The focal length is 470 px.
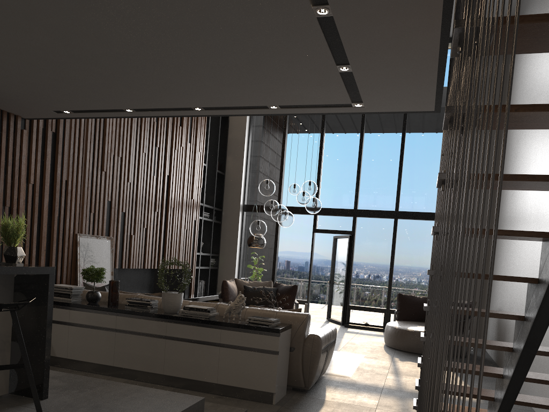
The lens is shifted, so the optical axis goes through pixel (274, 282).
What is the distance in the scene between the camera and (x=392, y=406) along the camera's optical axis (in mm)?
4499

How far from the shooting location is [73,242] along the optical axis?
6.04 meters

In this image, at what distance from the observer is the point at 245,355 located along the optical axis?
4.33 metres

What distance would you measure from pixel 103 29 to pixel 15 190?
2.88 meters

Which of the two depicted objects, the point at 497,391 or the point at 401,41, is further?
the point at 497,391

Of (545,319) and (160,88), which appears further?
(160,88)

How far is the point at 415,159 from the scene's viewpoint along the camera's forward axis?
9.71m

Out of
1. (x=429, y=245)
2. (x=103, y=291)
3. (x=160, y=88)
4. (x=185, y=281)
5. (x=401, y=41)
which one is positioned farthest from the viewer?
(x=429, y=245)

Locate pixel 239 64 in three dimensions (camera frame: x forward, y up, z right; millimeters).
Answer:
(3250, 1511, -239)

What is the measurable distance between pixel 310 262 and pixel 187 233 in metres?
2.87

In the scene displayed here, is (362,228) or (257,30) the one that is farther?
(362,228)

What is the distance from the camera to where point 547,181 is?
2.01m

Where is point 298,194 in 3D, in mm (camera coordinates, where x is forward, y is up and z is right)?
(6193, 1160, 322)

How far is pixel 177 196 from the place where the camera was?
841cm

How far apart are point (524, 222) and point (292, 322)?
360 cm

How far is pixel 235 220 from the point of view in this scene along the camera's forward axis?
1065 cm

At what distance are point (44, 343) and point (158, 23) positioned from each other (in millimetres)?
2163

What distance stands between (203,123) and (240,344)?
6123 millimetres

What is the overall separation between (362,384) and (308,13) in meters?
3.86

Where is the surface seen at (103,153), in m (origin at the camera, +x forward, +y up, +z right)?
(6.42, 1.77, -2.34)

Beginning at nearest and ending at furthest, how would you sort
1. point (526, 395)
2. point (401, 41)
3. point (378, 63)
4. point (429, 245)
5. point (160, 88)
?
point (401, 41), point (378, 63), point (526, 395), point (160, 88), point (429, 245)

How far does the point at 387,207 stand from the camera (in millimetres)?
9902

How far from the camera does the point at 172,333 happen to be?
14.9ft
